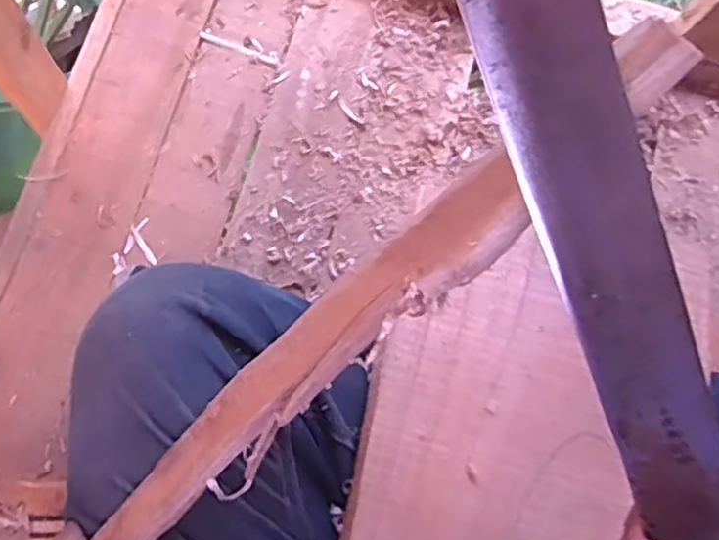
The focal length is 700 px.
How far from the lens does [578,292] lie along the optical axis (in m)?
0.28

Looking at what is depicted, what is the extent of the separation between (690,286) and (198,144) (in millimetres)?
412

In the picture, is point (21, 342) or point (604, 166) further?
point (21, 342)

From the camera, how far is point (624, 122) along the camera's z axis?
0.26m

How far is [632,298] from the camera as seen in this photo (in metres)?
0.28

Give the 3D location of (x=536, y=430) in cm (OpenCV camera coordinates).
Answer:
(10.2, 9.2, 44.8)

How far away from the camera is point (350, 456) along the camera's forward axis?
0.44 meters

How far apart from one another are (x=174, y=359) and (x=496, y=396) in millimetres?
194

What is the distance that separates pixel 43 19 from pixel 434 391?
5.268 ft

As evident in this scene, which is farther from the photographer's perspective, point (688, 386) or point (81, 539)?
point (81, 539)

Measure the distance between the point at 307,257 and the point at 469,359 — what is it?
9.13 inches

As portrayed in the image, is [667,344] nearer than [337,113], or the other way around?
[667,344]

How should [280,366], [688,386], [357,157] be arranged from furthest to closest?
[357,157]
[280,366]
[688,386]

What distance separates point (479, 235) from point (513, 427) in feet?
0.64

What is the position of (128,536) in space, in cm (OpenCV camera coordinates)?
(-12.5, 14.1, 38.7)

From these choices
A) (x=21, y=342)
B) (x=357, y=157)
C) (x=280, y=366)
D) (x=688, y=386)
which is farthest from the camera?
(x=357, y=157)

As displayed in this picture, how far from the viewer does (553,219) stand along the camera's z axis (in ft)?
0.90

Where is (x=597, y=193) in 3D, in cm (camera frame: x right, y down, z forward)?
(8.6, -2.9, 26.9)

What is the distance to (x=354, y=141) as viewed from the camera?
26.09 inches

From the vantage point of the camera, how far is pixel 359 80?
67.2cm

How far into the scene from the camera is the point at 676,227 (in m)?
0.68

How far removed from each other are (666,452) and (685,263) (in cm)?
23.7

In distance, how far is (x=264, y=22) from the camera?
66.8 cm
